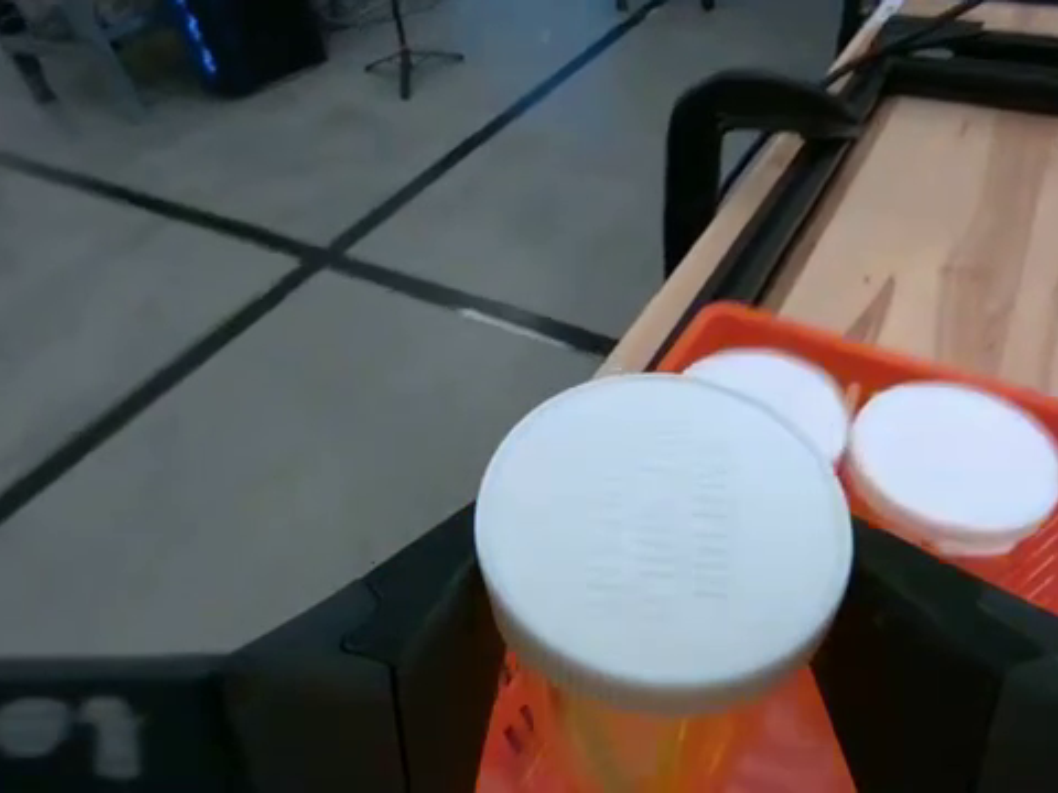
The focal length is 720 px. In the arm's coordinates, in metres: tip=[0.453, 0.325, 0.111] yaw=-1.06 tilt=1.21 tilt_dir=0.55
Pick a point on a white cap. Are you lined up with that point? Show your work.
White cap: at (662, 518)
Going straight down, the gripper lands at: (657, 530)
Offset right in the image ≈ 0.000 m
Offset up in the image ≈ -0.020 m
Image right, in the arm's axes = (cos(yaw), sin(yaw)) = (cos(-1.06), sin(-1.06)) = (0.489, -0.872)
Image up, in the arm's axes = (-sin(yaw), cos(yaw)) = (0.872, 0.489)
Move = offset right × image right + offset up × image up = 0.000 × (0.489, -0.872) + (-0.020) × (0.872, 0.489) = (-0.017, -0.010) m
New position = tip + move = (0.453, 0.325) + (-0.017, -0.010) = (0.436, 0.315) m
Distance to move = √((-0.017)² + (-0.010)²) = 0.01972 m
Lined up (within 0.02 m)? 0.01972 < 0.02, so yes
